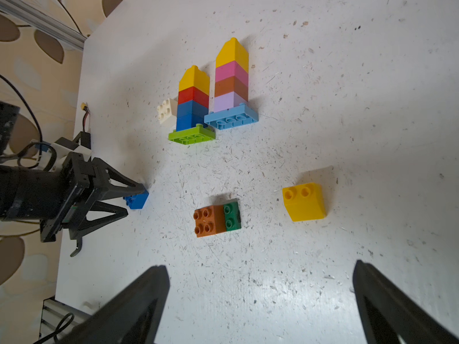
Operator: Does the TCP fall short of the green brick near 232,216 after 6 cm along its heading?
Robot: yep
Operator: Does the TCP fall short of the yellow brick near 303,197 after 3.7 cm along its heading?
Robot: yep
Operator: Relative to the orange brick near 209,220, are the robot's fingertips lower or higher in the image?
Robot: lower
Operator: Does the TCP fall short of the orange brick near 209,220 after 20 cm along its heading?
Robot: nope
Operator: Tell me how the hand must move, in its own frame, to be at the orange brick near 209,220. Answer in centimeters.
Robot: left by 5.8 cm; down by 6.8 cm; forward by 11.9 cm
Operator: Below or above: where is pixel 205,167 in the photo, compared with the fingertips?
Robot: above
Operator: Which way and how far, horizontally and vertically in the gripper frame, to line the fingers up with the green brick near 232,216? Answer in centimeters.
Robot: left by 3.1 cm; down by 6.8 cm
